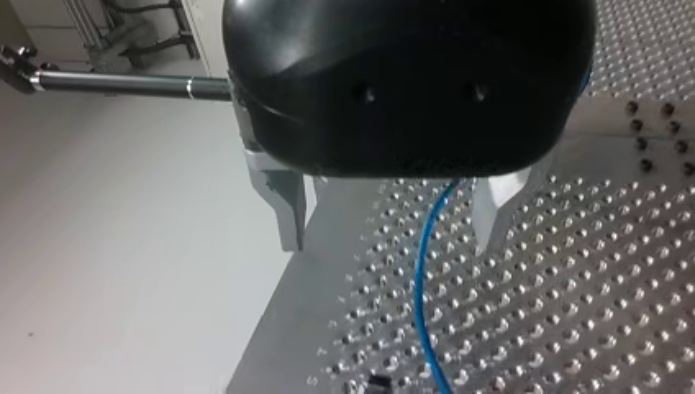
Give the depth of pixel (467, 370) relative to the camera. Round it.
0.3 metres.
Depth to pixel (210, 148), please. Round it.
1.7 metres.
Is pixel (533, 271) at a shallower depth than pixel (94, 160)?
Yes.
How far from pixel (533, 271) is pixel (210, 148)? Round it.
1.5 metres.
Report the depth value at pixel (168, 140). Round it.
1.8 metres.
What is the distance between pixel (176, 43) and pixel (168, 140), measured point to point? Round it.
0.6 metres.
